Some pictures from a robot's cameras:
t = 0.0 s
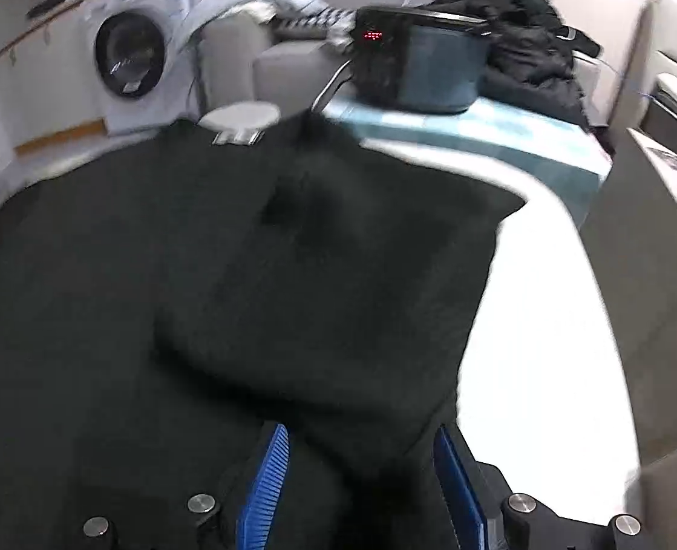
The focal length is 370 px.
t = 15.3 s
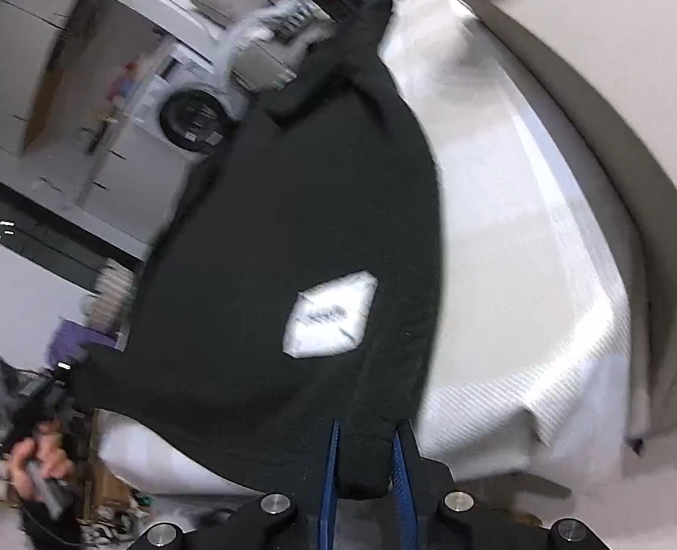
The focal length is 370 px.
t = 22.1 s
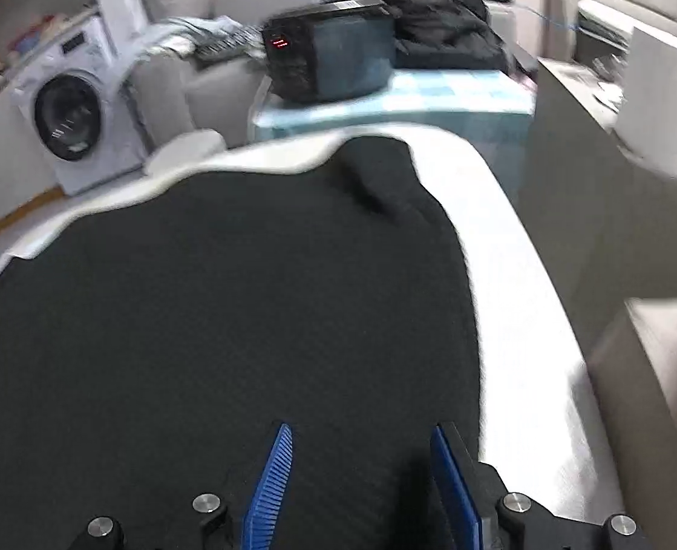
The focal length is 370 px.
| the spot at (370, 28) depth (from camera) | 63 centimetres |
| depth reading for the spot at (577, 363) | 17 centimetres |
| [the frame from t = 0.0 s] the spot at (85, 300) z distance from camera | 25 centimetres |
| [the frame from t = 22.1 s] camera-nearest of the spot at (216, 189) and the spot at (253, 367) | the spot at (253, 367) |
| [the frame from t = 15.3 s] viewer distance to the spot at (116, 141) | 250 centimetres |
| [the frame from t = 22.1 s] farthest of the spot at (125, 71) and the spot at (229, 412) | the spot at (125, 71) |
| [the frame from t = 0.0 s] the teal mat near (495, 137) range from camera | 63 centimetres |
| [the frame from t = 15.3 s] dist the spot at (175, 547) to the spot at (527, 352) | 14 centimetres |
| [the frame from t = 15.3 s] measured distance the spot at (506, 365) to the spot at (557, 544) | 9 centimetres |
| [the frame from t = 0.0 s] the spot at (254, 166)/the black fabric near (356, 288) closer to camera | the black fabric near (356, 288) |
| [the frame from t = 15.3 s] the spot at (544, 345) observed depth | 13 centimetres |
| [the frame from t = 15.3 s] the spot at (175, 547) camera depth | 6 centimetres |
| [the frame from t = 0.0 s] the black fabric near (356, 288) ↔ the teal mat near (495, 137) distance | 58 centimetres |
